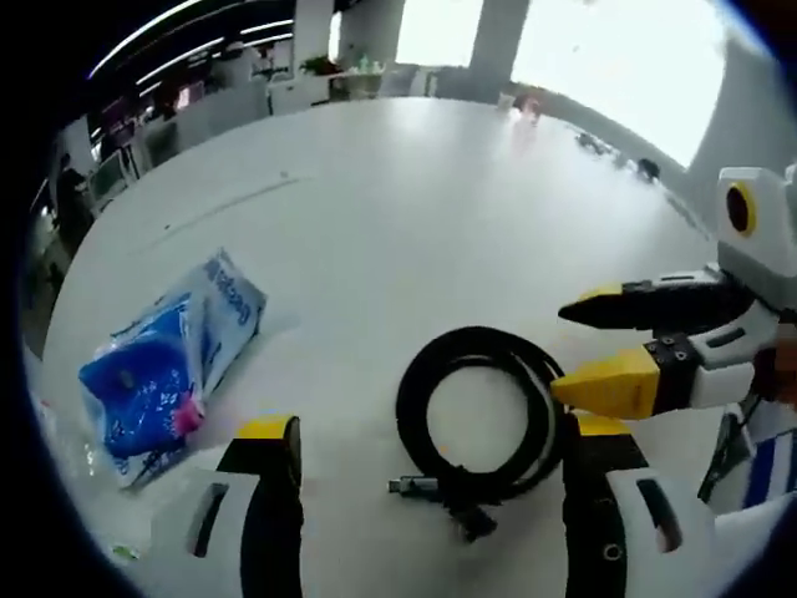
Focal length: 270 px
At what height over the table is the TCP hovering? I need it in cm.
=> 2.4
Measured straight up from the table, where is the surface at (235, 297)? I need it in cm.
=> 1.9
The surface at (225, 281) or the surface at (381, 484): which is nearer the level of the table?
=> surface at (381, 484)
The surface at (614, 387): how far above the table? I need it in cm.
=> 8.1
